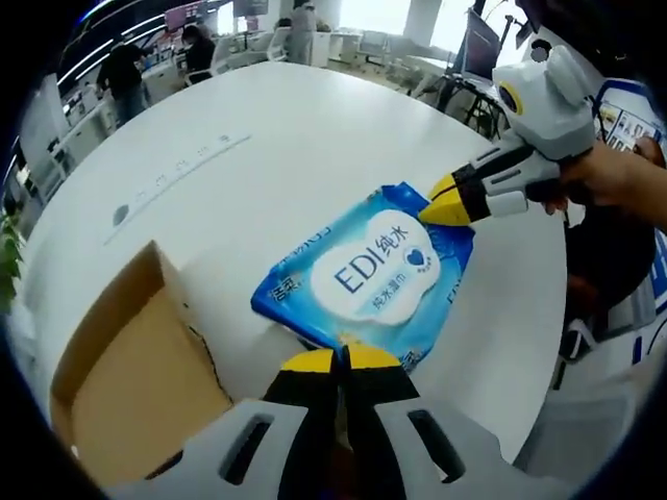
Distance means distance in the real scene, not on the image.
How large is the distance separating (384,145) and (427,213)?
0.191 metres

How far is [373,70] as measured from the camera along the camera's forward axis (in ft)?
10.403

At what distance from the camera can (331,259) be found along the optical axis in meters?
0.152

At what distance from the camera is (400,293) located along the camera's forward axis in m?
0.149

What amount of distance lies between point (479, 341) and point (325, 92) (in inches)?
22.02

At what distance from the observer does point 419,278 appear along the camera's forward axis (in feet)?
0.516

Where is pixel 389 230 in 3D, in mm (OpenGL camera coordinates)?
(38, 14, -176)

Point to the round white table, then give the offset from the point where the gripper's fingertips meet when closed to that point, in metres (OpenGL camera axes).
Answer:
(313, 157), offset (-0.036, 0.173, -0.156)

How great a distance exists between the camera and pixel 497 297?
0.199 m

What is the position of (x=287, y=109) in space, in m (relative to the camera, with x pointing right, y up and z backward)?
(-0.107, 0.270, -0.361)

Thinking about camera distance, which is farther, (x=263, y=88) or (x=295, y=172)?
(x=263, y=88)

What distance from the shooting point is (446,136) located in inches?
14.81

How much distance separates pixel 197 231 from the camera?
20.2 cm

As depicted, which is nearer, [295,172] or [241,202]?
[241,202]

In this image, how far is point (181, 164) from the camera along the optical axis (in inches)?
10.18

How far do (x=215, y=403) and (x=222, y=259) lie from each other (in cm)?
13.3

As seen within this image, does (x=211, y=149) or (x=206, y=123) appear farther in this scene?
(x=206, y=123)

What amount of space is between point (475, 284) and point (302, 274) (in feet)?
0.602

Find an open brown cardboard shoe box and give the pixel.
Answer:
(129, 380)
